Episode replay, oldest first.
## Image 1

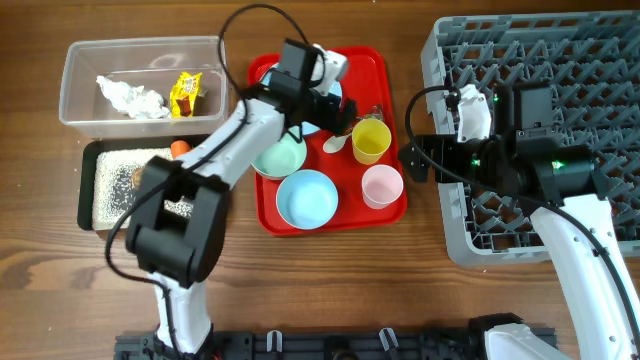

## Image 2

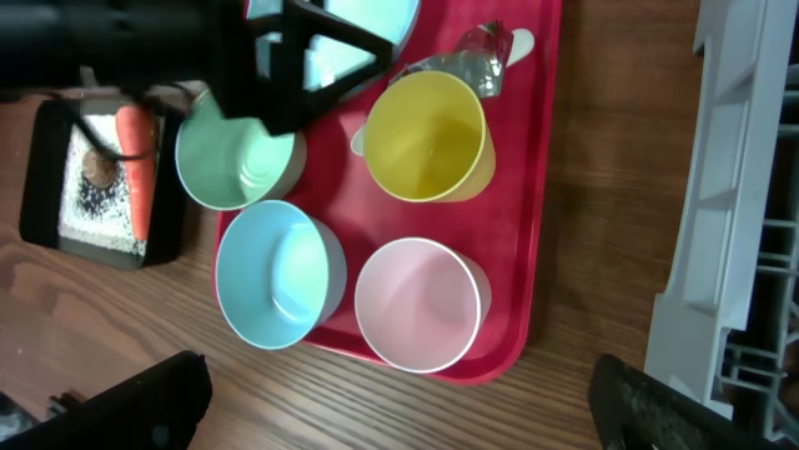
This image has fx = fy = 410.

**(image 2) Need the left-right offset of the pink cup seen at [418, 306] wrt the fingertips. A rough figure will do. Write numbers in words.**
Sixteen millimetres right

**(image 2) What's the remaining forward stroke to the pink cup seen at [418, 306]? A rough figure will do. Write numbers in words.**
One hundred seventy-five millimetres

